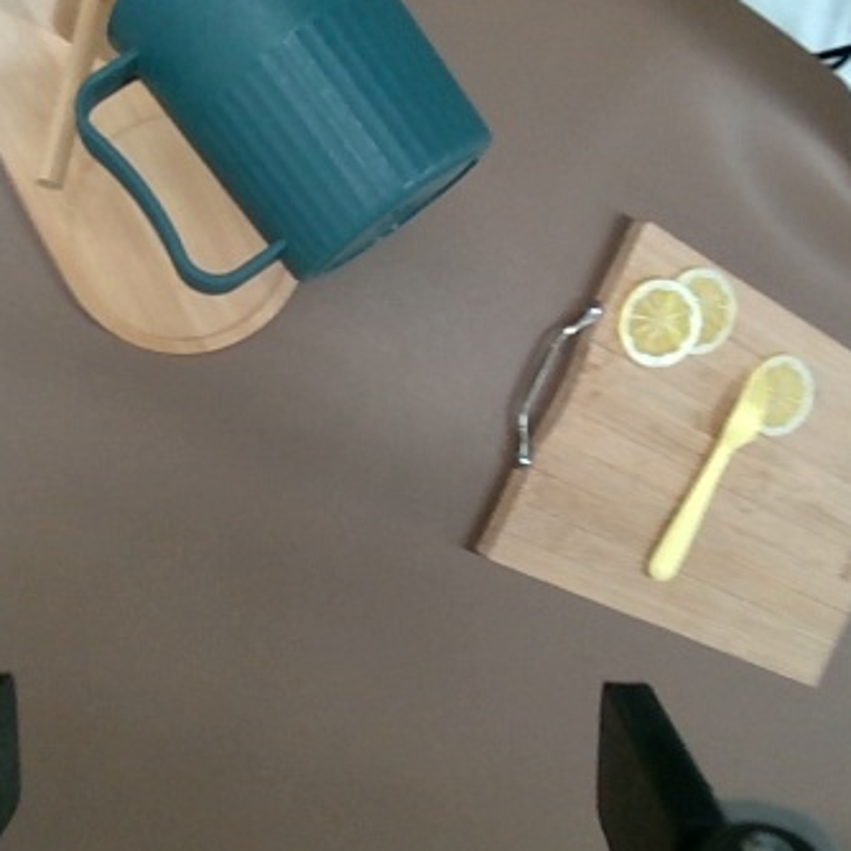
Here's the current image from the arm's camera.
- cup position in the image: (304, 75)
